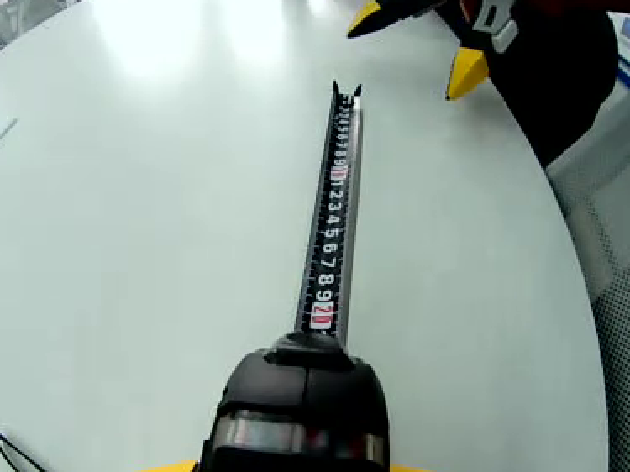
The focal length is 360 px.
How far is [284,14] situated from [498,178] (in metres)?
0.447

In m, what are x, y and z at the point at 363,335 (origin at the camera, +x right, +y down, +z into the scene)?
(0.024, 0.048, 0.167)

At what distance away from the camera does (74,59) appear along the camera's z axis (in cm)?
41.6

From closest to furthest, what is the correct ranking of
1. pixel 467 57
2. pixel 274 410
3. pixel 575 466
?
pixel 274 410 < pixel 575 466 < pixel 467 57

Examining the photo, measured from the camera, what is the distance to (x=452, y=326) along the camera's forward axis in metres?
0.173

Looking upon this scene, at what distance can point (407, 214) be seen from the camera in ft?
0.723

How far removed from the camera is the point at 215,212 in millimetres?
210

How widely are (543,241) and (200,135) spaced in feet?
0.881

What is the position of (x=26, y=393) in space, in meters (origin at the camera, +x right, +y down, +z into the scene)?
(-0.155, 0.075, 0.128)

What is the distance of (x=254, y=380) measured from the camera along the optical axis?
0.076 m

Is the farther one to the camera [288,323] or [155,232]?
[155,232]

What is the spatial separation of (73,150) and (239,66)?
18.9 centimetres

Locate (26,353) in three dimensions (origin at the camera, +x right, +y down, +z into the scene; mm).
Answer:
(-162, 57, 142)

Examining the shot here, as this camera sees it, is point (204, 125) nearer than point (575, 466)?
No

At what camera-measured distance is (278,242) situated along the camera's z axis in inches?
7.80

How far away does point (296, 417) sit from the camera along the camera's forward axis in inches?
2.67

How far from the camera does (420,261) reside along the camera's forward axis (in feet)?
0.649

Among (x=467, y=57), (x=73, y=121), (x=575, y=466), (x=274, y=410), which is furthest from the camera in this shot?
(x=73, y=121)

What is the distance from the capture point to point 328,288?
173 mm

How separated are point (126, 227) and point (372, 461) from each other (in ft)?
0.646

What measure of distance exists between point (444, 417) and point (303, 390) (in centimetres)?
10.6

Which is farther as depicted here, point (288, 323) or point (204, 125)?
point (204, 125)

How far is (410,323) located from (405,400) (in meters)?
0.041
